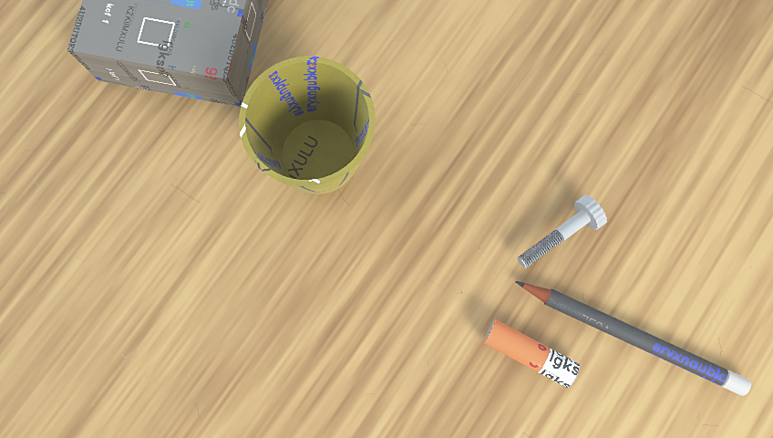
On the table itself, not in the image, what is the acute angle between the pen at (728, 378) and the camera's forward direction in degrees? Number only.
65
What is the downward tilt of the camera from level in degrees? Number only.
78
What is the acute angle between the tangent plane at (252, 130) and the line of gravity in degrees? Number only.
9
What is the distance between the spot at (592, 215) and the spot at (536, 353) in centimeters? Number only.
8
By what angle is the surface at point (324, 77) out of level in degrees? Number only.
81
